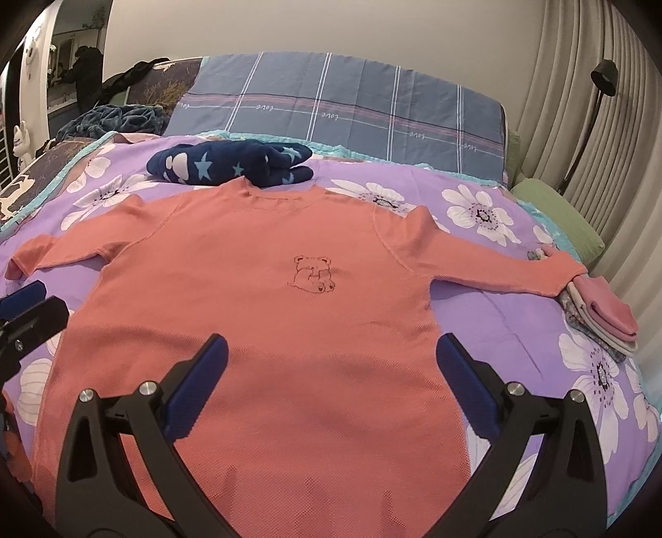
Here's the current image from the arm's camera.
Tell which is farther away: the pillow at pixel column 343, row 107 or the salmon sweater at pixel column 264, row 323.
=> The pillow
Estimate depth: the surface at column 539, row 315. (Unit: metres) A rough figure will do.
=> 0.26 metres
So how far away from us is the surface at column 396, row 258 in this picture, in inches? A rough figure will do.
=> 12 inches
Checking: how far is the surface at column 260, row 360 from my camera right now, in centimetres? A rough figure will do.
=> 19 centimetres
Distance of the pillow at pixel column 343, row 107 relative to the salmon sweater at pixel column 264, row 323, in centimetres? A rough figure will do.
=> 94 centimetres
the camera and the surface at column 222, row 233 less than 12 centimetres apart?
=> Nope
